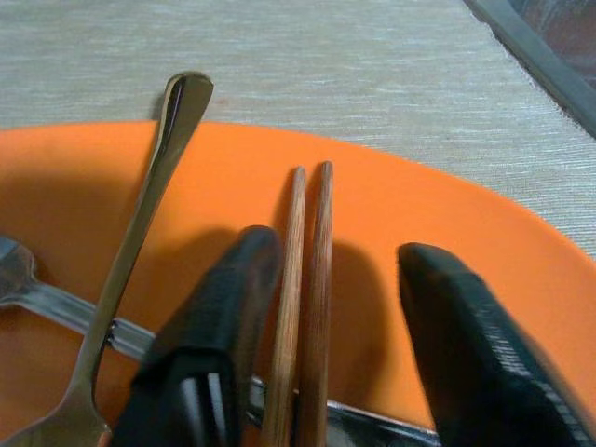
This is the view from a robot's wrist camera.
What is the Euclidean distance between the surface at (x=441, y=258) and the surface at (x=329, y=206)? ~4.8 cm
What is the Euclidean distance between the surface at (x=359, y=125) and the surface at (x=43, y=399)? ~15.8 cm
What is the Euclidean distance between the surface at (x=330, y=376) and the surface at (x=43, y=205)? ~11.4 cm
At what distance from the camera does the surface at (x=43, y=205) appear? ~13.1 cm
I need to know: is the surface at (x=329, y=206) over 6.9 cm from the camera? yep
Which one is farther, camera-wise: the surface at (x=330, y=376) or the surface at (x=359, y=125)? the surface at (x=359, y=125)
